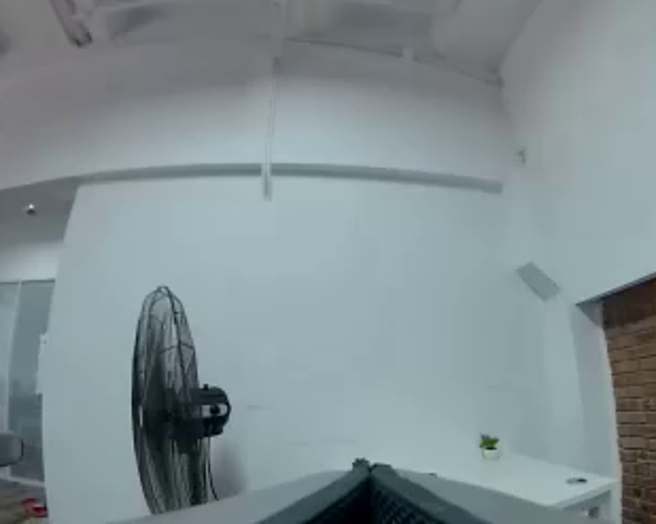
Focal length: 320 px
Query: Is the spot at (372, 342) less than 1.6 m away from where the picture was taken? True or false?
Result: True
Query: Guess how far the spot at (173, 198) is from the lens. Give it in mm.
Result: 1456 mm
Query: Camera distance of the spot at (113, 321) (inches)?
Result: 48.3 in
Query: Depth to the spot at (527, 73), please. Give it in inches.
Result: 60.8 in
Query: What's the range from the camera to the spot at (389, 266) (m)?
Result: 1.386 m
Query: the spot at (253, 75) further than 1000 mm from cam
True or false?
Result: True
